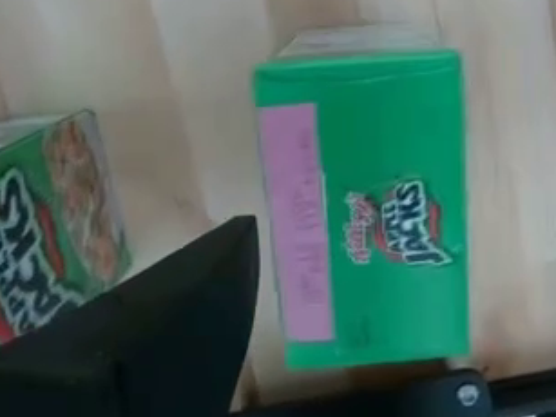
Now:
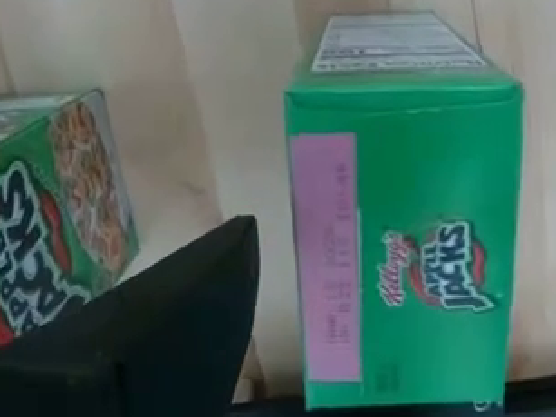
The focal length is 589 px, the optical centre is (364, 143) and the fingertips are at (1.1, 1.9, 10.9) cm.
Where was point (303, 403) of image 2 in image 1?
[293, 410]
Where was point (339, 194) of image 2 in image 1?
[304, 160]
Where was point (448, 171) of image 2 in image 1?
[400, 133]
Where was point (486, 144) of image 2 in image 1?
[433, 107]
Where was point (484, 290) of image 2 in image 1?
[441, 245]
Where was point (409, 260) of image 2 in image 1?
[371, 220]
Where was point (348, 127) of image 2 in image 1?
[310, 97]
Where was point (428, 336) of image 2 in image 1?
[393, 292]
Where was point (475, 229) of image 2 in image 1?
[429, 187]
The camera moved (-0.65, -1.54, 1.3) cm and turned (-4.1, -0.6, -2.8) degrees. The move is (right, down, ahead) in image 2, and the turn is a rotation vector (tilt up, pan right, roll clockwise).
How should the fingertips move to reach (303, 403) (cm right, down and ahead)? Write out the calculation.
Same point in image 1: (293, 410)
Lens distortion: small
Without the rotation = (293, 410) rotated by (4.1, 0.6, 2.8) degrees = (290, 357)
Shift in y = 357 - 403 = -46 px
Pixels from centre = 357 - 143 = 214 px
Depth = (focal length * move down - pixels from centre * move ahead) / shift = (589 * (-1.54) - 214 * 1.3) / (-46) = (-907.06 - 278.2) / (-46) = -1185.26 / (-46) = 25.8 cm
Right of the camera = (x - centre x) * depth / focal length = (303 - 364) * 25.8 / 589 = -2.7 cm
Down from the camera = (y - centre y) * depth / focal length = (403 - 143) * 25.8 / 589 = 11.4 cm
From the fingertips = (right, down, depth) - fingertips = (-2.7, 11.4, 25.8) - (1.1, 1.9, 10.9) = (-3.8, 9.5, 14.9) cm
If I closed now, would that point be between the fingertips? no
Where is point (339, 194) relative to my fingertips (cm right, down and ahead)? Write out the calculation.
Same point in image 1: (304, 160)
Lens distortion: small
Without the rotation = (304, 160) rotated by (4.1, 0.6, 2.8) degrees = (310, 115)
Shift in y = 115 - 194 = -79 px
Pixels from centre = 115 - 143 = -28 px
Depth = (focal length * move down - pixels from centre * move ahead) / shift = (589 * (-1.54) - (-28) * 1.3) / (-79) = (-907.06 - (-36.4)) / (-79) = -870.66 / (-79) = 11.0 cm
Right of the camera = (x - centre x) * depth / focal length = (339 - 364) * 11.0 / 589 = -0.5 cm
Down from the camera = (y - centre y) * depth / focal length = (194 - 143) * 11.0 / 589 = 1.0 cm
From the fingertips = (right, down, depth) - fingertips = (-0.5, 1.0, 11.0) - (1.1, 1.9, 10.9) = (-1.6, -0.9, 0.1) cm
If I closed now, would that point be between the fingertips? yes
